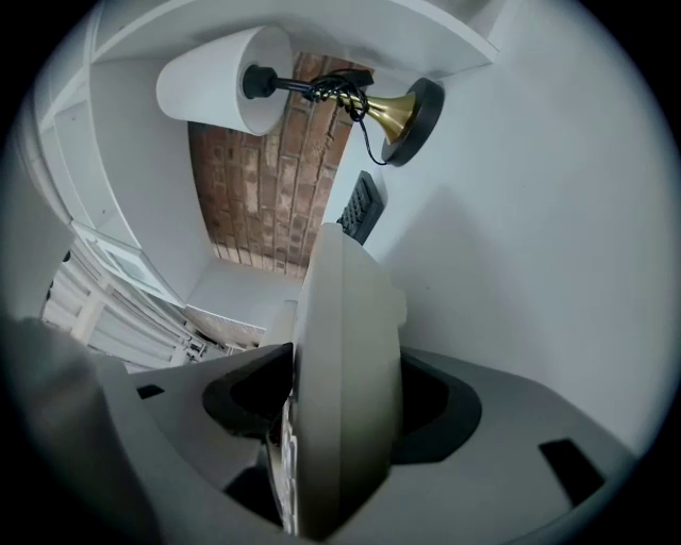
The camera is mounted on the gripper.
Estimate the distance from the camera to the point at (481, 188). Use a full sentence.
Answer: From the viewpoint of this photo, the point at (481, 188) is 8.4 centimetres away.
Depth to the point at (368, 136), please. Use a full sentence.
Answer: The point at (368, 136) appears at a camera distance of 25.6 centimetres.
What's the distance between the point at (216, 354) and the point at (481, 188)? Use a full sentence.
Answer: The real-world distance between the point at (216, 354) and the point at (481, 188) is approximately 427.2 centimetres.
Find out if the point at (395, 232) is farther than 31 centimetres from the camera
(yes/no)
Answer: No
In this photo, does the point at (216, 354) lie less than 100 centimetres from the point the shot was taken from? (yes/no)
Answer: No
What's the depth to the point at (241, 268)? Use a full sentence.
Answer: The range from the camera to the point at (241, 268) is 61.1 centimetres.
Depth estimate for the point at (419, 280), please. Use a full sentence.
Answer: From the lens, the point at (419, 280) is about 13.7 centimetres away.
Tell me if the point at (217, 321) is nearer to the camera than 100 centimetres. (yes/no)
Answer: No
